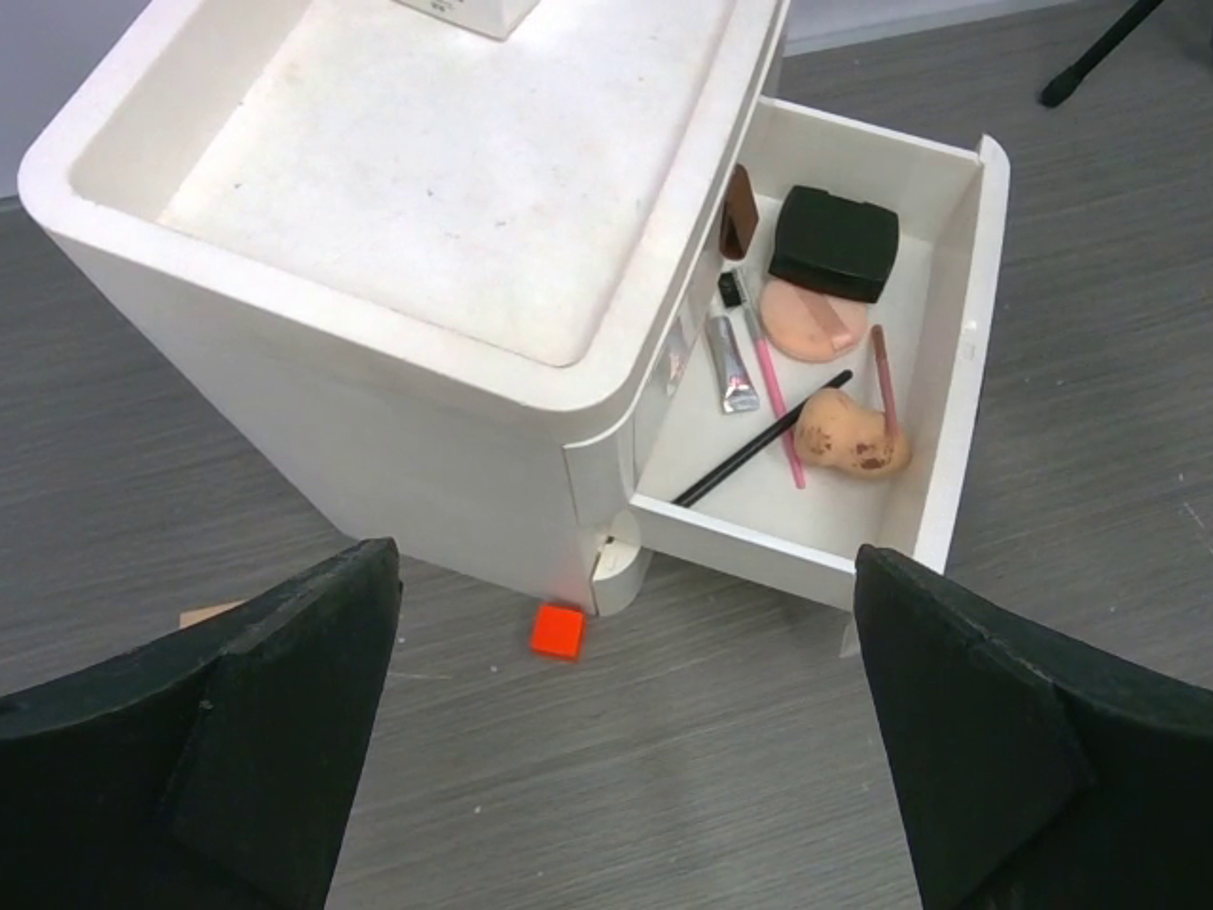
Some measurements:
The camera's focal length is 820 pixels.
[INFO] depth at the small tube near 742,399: 42.7 centimetres
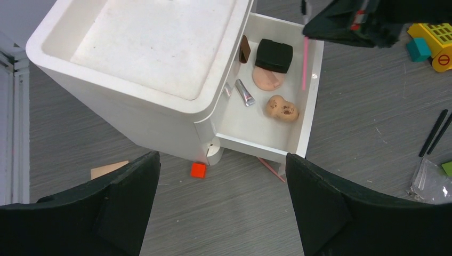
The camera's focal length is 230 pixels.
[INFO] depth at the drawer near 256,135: 39.9 centimetres
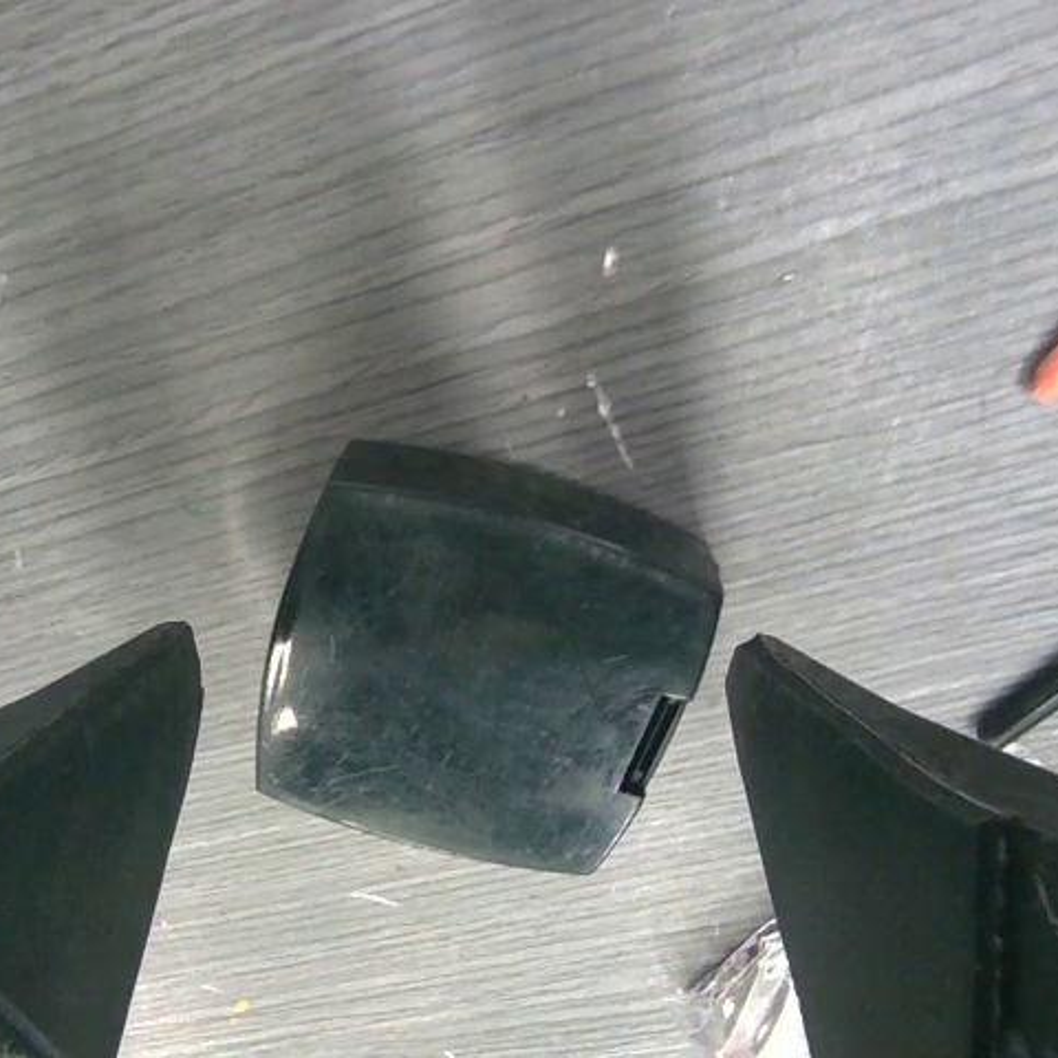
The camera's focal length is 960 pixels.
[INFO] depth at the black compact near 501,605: 13.7 centimetres
